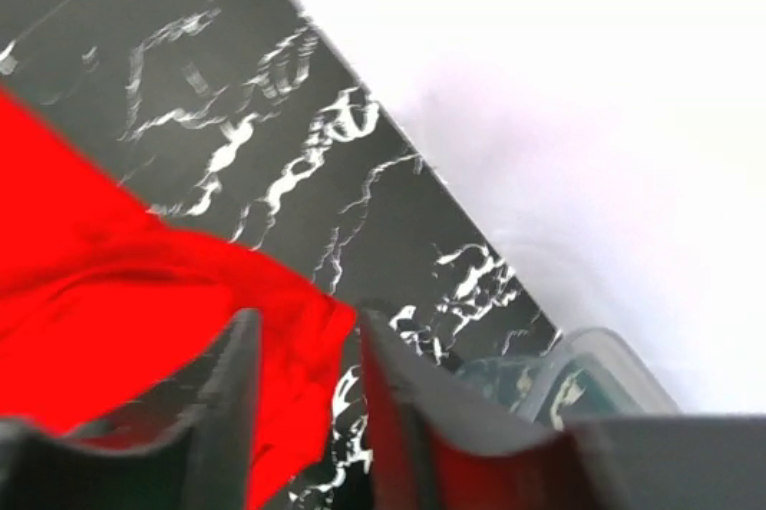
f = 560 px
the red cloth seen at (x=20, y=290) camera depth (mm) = 223
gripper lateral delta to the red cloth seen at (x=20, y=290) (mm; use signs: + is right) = -116
